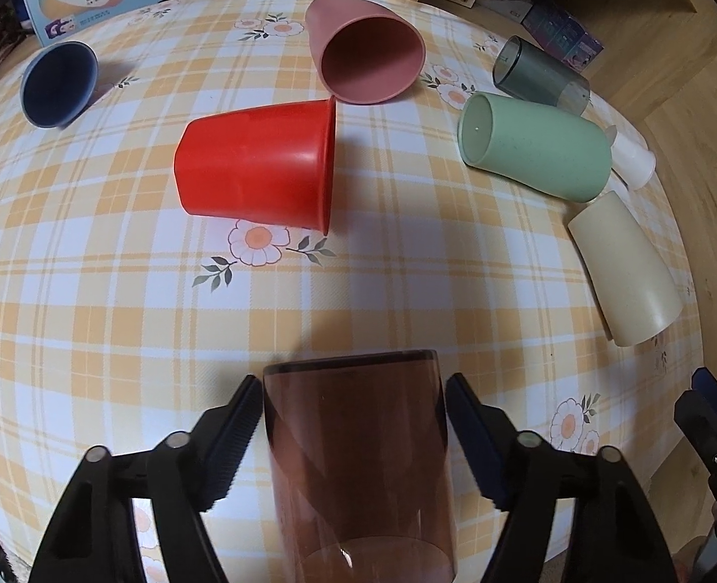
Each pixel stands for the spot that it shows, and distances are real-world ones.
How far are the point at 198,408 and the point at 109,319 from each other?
0.065 metres

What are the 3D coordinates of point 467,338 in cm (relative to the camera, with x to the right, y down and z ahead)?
(5.8, 2.5, 15.7)

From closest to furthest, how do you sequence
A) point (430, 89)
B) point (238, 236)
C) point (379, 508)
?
1. point (379, 508)
2. point (238, 236)
3. point (430, 89)

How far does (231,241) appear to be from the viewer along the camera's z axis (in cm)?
14.3

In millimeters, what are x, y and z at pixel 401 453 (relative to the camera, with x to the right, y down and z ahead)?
(13, 47, 82)

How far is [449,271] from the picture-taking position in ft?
0.542

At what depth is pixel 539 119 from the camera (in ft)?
0.484

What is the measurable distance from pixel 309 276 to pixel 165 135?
0.134 metres

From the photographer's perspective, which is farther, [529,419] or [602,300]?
[602,300]

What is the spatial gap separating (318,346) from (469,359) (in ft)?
0.258

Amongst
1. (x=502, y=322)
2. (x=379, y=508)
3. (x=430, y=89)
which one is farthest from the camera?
(x=430, y=89)

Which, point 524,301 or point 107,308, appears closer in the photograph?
point 107,308

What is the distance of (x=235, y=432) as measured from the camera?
3.36 inches

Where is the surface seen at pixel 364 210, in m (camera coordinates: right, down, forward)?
(0.003, -0.043, 0.163)

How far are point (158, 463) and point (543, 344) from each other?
0.201 m

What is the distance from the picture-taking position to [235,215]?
12.1 centimetres

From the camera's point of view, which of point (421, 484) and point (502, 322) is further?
point (502, 322)

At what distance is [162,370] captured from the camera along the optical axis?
119mm

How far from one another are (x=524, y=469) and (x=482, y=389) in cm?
9.2

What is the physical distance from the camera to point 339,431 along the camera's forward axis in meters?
0.081

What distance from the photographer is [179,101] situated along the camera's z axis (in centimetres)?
15.9

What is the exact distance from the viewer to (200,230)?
14.0cm

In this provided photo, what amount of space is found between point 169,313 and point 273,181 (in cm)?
8.0
